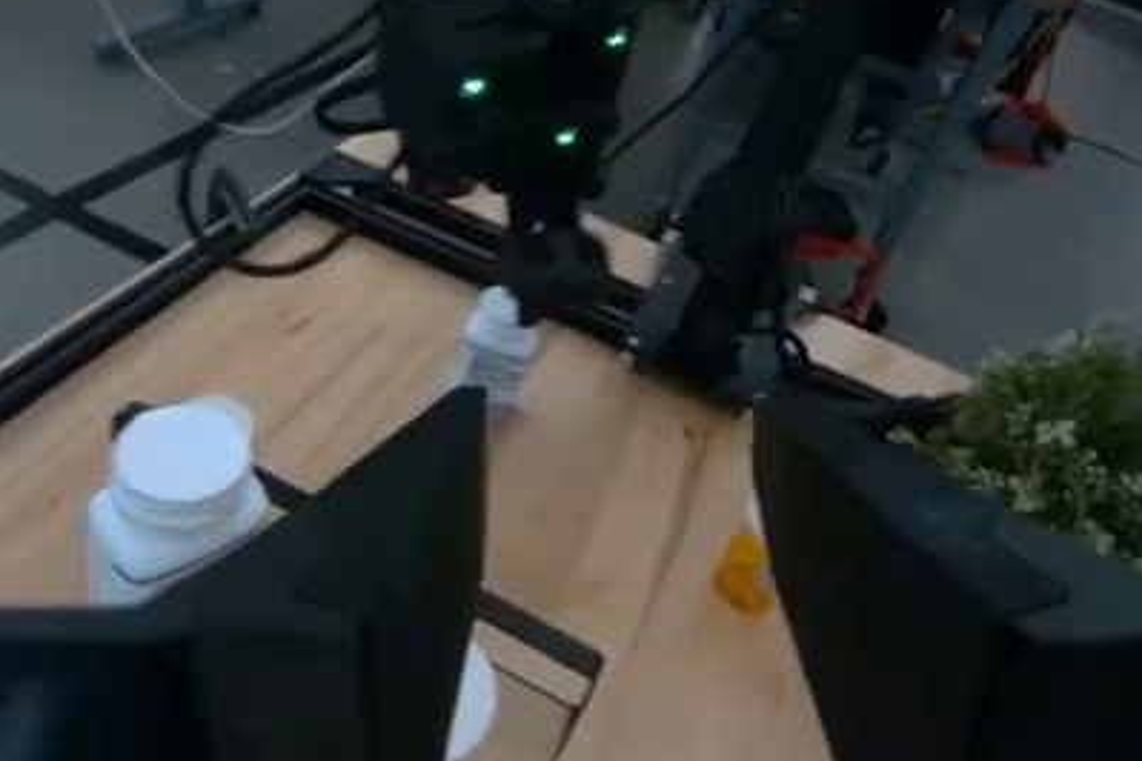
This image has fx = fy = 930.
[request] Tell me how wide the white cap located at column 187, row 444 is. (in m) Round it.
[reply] 0.04 m
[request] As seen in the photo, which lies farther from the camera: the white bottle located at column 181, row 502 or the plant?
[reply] the plant
